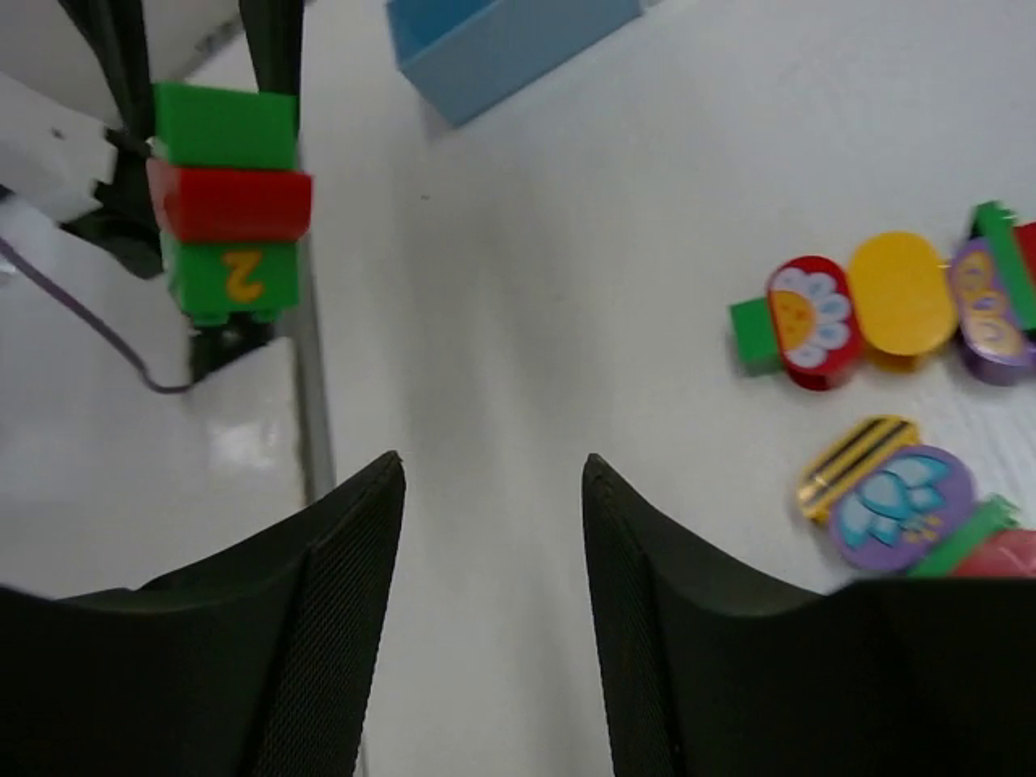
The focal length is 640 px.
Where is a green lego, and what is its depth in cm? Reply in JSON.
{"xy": [211, 128], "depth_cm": 16.0}
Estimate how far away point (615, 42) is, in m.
0.453
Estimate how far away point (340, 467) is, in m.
0.472
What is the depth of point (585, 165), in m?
0.438
